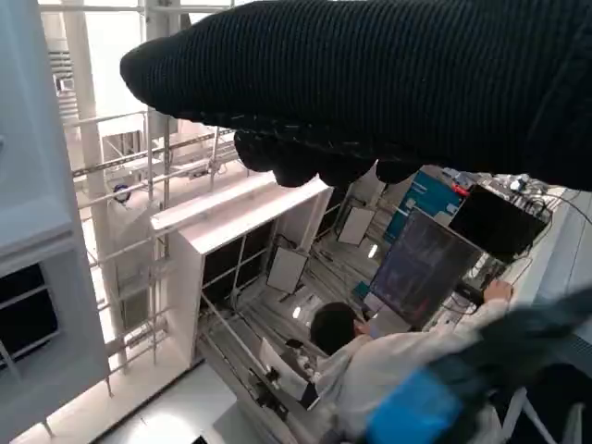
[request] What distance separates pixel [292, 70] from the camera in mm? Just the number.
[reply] 65
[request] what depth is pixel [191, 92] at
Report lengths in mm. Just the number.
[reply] 77
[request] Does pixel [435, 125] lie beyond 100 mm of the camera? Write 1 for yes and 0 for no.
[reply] 0
